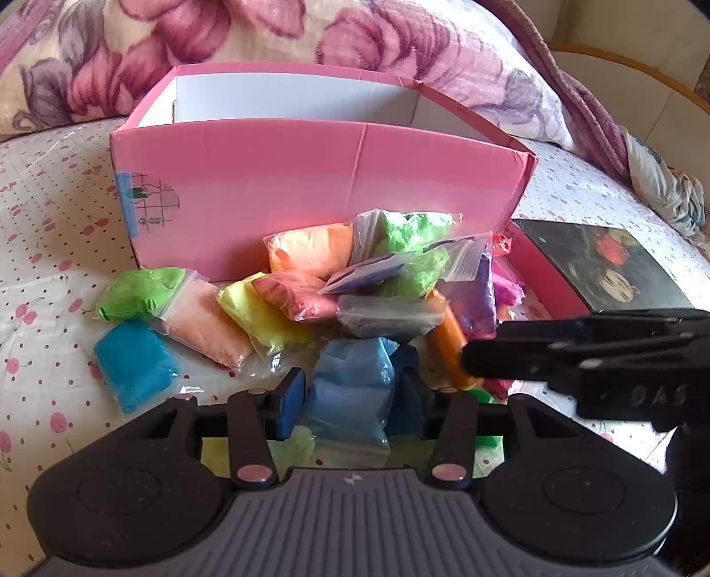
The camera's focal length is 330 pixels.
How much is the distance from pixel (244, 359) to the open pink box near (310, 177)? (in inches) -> approx 4.1 in
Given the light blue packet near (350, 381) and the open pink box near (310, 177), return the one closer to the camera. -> That's the light blue packet.
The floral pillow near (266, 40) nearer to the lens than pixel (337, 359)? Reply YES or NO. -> NO
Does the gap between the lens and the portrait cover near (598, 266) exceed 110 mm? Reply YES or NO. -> YES
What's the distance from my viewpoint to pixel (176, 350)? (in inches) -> Somewhere near 6.4 in.
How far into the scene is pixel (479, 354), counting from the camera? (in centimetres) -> Close to 13.6 cm.
